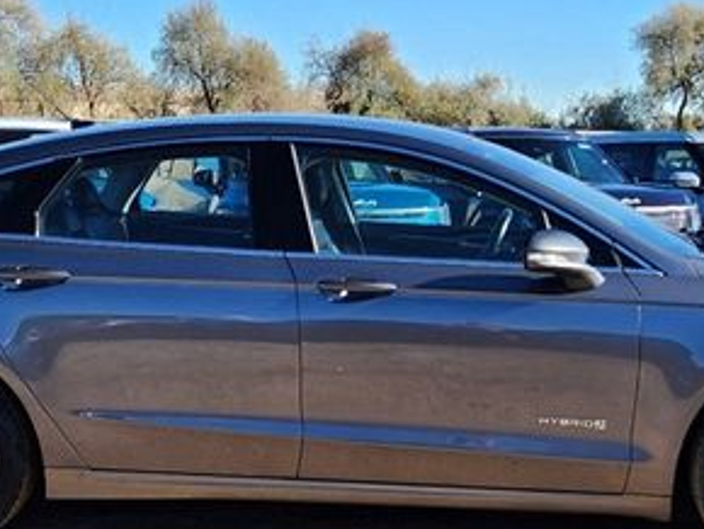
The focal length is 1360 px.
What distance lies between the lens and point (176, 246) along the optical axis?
5.15 metres

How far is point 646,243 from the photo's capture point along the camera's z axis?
5077 mm

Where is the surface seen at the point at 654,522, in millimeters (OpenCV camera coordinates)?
(1259, 1078, 5657)

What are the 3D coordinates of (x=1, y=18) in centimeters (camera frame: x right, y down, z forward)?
(-1170, -821, 4573)

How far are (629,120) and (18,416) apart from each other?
61880 mm

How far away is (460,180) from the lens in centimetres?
513

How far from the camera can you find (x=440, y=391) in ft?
16.2

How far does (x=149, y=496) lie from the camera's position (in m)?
5.16

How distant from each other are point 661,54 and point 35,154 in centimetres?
6406

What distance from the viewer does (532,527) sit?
554 centimetres

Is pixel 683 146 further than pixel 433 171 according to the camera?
Yes

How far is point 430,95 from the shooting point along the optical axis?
2277 inches

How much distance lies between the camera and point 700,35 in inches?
2611

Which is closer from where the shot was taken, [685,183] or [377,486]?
[377,486]

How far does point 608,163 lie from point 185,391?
949cm

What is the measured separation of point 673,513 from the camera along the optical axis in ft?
16.5

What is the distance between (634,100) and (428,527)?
62.8m

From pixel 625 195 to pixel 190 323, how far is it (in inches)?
302

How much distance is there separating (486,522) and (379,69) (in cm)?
5123

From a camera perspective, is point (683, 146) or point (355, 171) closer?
point (355, 171)

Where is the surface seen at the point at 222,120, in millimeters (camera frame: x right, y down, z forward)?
(-508, -565, 5357)
